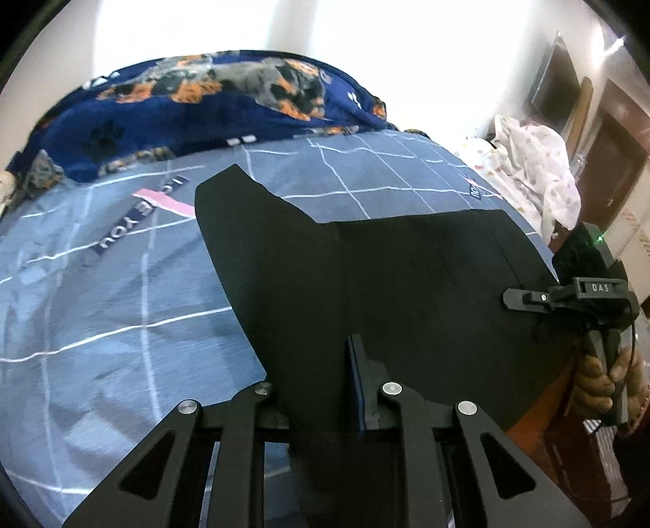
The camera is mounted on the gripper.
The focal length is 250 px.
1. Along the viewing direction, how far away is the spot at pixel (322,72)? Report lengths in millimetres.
Roughly 395 mm from the viewpoint.
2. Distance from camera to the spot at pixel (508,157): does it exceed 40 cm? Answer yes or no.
Yes
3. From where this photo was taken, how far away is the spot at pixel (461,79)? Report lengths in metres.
Estimated at 0.579 m.
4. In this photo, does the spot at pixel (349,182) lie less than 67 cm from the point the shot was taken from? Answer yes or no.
Yes
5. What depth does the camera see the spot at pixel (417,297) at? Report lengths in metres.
Depth: 0.166 m.
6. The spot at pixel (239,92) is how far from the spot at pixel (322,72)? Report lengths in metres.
Straight line: 0.214 m.
